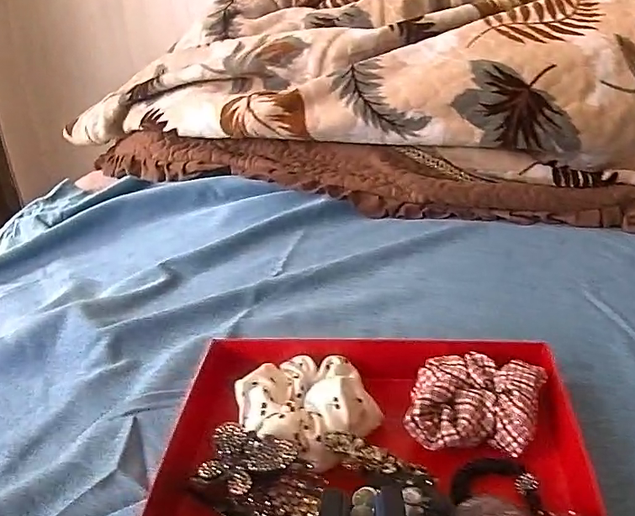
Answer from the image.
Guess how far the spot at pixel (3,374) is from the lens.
40.0 centimeters

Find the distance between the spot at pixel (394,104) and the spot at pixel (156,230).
31.2 centimeters

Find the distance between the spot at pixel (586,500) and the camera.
22.1 centimeters

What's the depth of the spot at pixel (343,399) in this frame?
28.9 centimeters

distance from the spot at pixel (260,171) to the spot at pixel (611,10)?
49.2 centimeters

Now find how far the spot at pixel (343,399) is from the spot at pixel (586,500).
14.9 centimeters

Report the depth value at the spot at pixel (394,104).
55.7 centimeters

